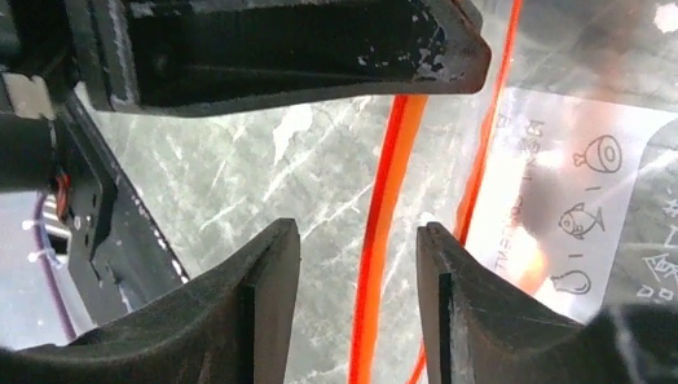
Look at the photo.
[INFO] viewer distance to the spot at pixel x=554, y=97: 0.153 m
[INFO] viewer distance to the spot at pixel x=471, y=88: 0.136 m
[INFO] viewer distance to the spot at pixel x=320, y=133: 0.230 m
